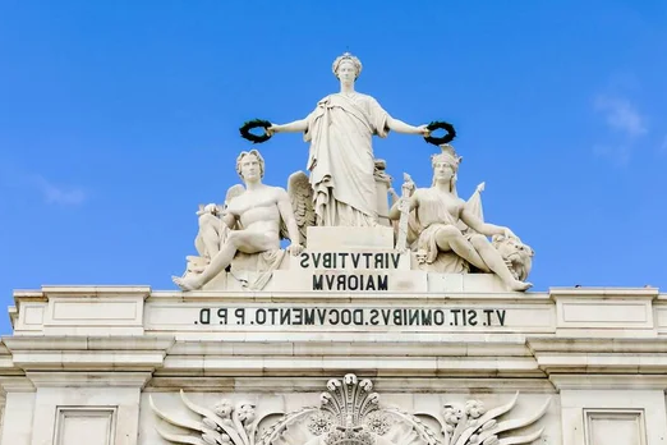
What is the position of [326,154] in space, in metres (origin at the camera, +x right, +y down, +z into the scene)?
(-0.11, -1.12, 32.37)

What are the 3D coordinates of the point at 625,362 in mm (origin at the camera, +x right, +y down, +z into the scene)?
(4312, 2067, 29236)

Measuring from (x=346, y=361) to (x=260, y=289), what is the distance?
2.03m

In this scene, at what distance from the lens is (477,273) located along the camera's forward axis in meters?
31.0

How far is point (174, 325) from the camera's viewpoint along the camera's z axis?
1179 inches

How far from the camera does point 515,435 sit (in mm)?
29083

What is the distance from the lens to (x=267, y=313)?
30.0 m

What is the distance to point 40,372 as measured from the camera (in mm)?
29393

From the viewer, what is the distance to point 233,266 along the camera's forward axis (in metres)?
31.1

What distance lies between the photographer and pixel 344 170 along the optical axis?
32.2 m

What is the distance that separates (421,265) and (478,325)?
5.48ft

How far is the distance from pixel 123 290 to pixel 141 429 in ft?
7.20

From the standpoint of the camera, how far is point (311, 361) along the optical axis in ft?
96.4

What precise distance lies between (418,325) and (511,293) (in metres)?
1.57

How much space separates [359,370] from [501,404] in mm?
2160

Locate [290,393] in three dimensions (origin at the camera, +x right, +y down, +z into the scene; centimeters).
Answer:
(-63, 253, 2939)

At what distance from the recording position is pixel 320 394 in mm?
29310

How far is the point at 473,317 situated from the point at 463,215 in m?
2.38
